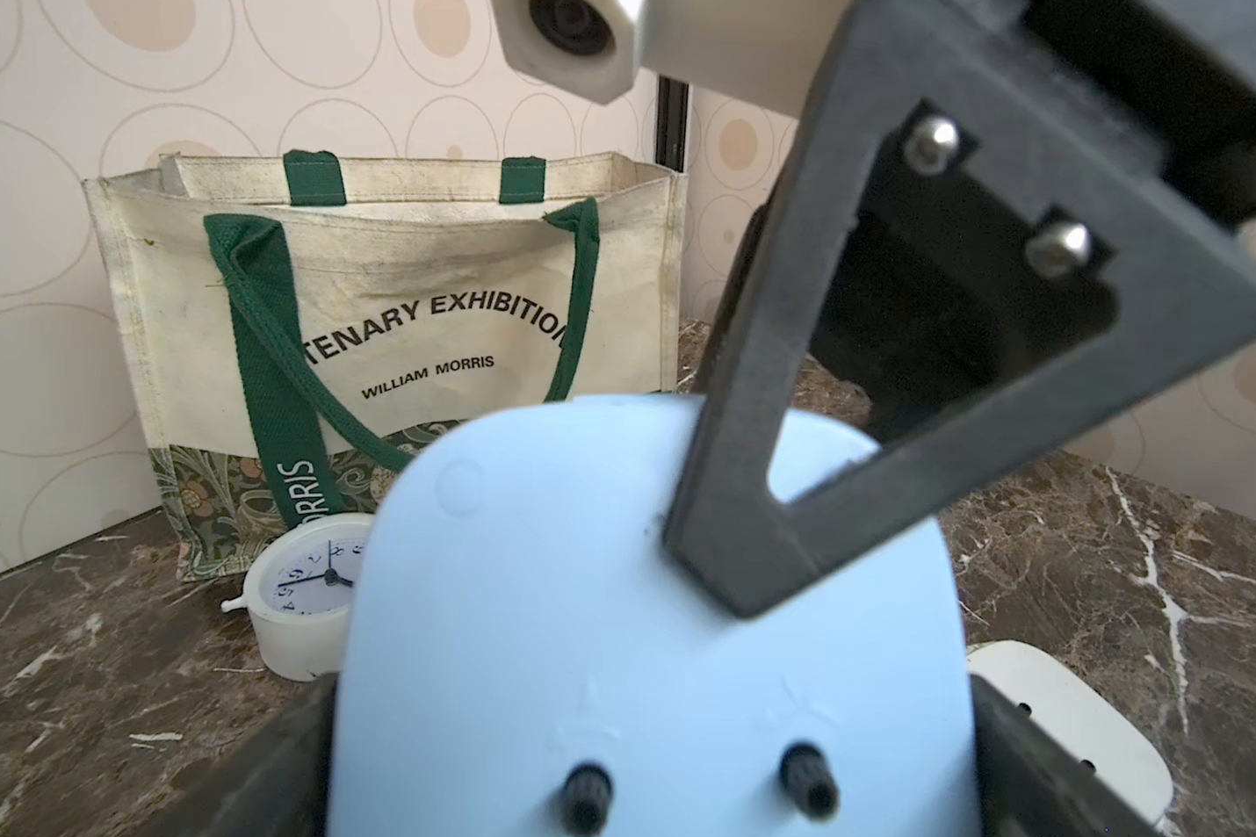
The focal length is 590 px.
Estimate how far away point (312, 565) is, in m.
0.357
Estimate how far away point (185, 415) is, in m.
0.346
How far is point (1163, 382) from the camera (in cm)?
7.2
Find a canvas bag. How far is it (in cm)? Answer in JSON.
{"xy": [343, 306], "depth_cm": 31.0}
